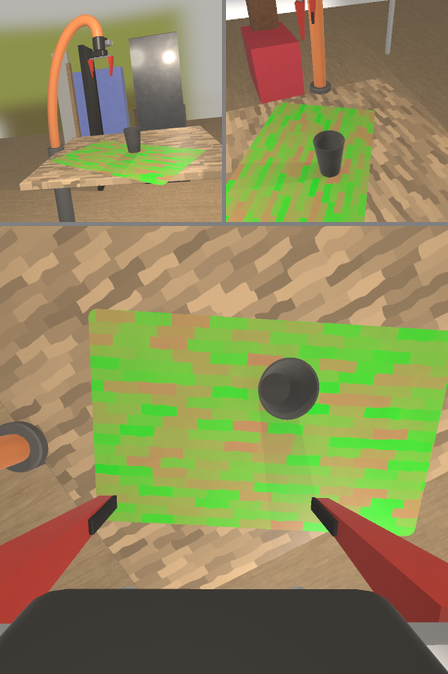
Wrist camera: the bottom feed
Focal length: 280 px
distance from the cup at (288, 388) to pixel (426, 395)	24.4 cm
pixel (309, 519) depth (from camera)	54.8 cm
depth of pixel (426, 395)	49.7 cm
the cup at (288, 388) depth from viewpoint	49.0 cm
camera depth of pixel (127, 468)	52.5 cm
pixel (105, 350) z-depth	47.9 cm
